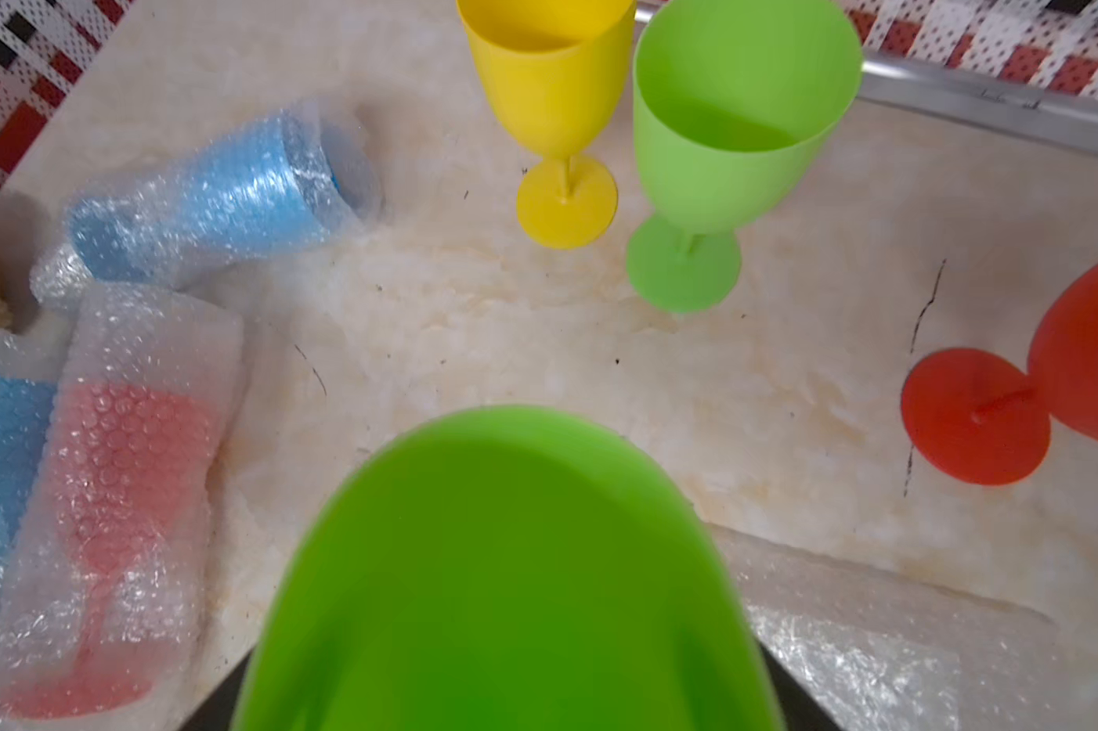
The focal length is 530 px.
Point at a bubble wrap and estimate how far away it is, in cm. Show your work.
Location: (281, 184)
Edge pixels: (33, 272), (363, 154)
Size in pixels = √((363 − 33)² + (272 − 154)²) = 350 px
True size ≈ 24.0 cm
Distance from the camera = focal length × true size ÷ size in pixels = 530 × 24.0 ÷ 350 = 36.3 cm
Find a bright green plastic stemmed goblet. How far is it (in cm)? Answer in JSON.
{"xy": [751, 54], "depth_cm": 23.9}
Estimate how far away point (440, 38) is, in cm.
46.2
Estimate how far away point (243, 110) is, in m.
0.475
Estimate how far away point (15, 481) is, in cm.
33.1
